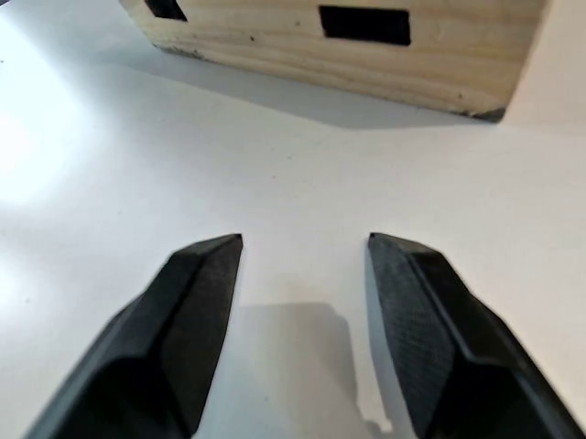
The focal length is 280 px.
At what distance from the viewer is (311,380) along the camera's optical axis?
86 millimetres

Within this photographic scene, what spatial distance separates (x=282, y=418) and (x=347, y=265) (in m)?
0.052

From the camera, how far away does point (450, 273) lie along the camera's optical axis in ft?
0.214

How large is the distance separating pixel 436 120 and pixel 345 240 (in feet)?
0.230

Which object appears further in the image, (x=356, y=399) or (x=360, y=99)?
(x=360, y=99)

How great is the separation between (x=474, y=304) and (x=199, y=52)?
0.221 metres

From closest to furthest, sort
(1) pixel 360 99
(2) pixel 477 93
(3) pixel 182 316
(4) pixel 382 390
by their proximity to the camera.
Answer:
(3) pixel 182 316 → (4) pixel 382 390 → (2) pixel 477 93 → (1) pixel 360 99

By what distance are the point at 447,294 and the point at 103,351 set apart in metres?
0.073

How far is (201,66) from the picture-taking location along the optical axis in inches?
7.76

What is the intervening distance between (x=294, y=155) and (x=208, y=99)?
83mm

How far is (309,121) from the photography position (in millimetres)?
143

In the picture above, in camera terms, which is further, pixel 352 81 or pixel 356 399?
pixel 352 81

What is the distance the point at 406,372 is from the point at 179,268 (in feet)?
0.205

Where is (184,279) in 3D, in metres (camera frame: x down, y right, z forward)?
(0.011, -0.026, 0.065)

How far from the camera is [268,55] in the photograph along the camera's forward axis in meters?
0.156

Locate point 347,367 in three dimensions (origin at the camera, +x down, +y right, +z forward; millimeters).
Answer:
(41, 16, 86)

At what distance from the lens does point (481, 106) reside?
11.3cm

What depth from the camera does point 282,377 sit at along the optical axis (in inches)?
3.46

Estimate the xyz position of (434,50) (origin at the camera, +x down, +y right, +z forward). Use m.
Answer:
(-0.068, 0.052, 0.104)

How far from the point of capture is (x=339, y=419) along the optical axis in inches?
3.14

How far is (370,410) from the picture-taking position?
0.079 meters

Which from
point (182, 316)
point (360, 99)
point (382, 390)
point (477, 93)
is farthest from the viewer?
point (360, 99)
